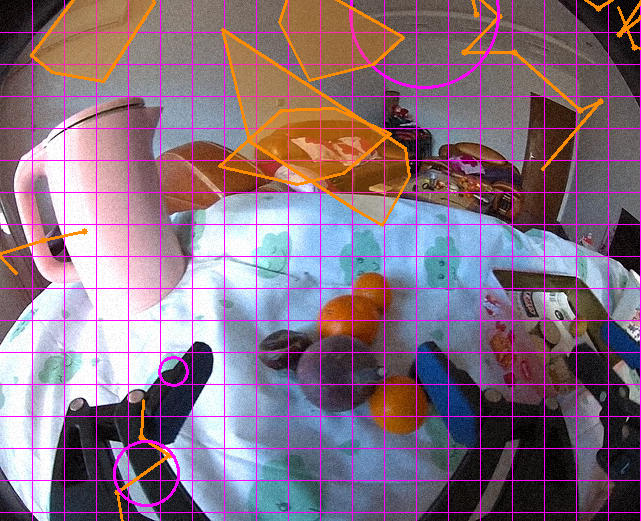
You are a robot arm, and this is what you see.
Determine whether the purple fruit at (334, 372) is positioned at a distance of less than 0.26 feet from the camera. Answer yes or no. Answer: No.
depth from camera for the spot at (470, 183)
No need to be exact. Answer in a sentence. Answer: The camera is 6 feet from the spot at (470, 183).
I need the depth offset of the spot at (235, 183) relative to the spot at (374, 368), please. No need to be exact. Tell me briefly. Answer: By about 3 feet.
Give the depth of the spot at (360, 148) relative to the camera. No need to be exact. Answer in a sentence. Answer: It's about 9 feet away.
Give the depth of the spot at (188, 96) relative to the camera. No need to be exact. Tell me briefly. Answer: Roughly 5 feet from the viewpoint.
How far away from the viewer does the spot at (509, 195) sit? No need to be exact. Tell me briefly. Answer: About 7 feet.
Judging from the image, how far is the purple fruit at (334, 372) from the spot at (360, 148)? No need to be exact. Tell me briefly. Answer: Around 10 feet, point to point.
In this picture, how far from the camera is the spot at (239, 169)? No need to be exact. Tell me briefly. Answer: Roughly 3 feet.
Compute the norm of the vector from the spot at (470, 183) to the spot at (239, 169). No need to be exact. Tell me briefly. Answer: approx 6 feet
